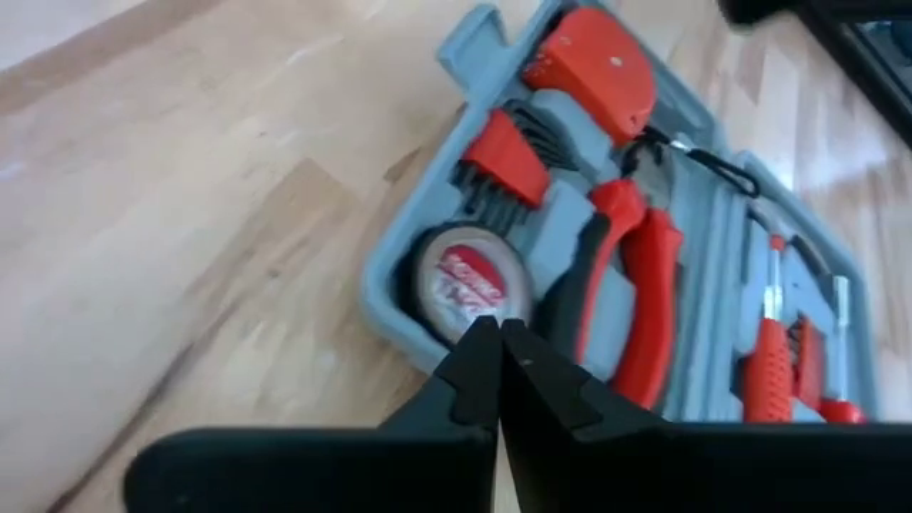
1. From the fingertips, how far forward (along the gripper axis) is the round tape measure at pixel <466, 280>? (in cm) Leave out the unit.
4.0
